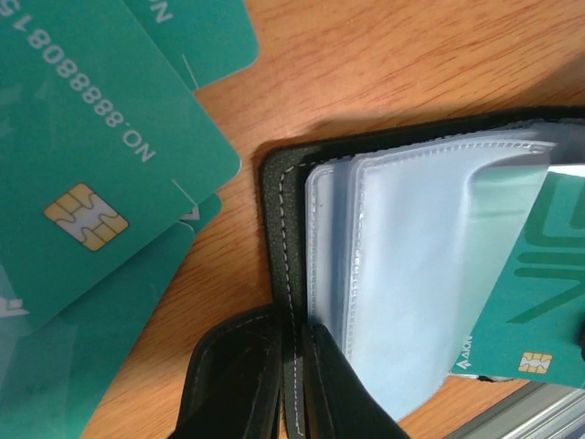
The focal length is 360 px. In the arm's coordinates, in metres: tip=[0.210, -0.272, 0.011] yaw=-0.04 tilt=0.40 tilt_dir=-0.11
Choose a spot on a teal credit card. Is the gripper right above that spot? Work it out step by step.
Teal credit card: at (539, 293)
Going straight down, the gripper lands at: (292, 343)
Offset right in the image ≈ 0.064 m
Offset up in the image ≈ 0.013 m
Image right, in the arm's axes = (cos(yaw), sin(yaw)) = (cos(-0.04), sin(-0.04)) = (0.999, -0.040)
Image up, in the arm's axes = (-sin(yaw), cos(yaw)) = (0.040, 0.999)
Move = offset right · image right + offset up · image up = 0.064 · (0.999, -0.040) + 0.013 · (0.040, 0.999) = (0.064, 0.010) m
New position = tip + move = (0.210, -0.272) + (0.064, 0.010) = (0.274, -0.262) m
Length of the move = √(0.064² + 0.010²) = 0.065 m
Lined up (within 0.02 m)? 0.065 ≥ 0.02, so no
